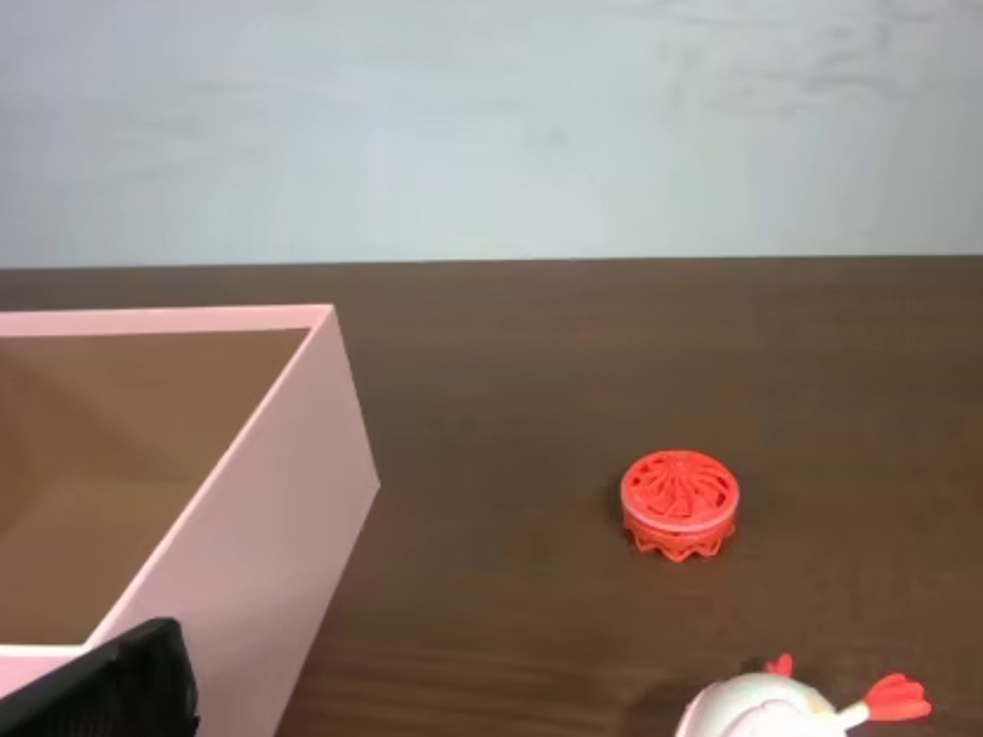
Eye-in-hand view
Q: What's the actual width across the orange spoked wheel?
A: 4.8 centimeters
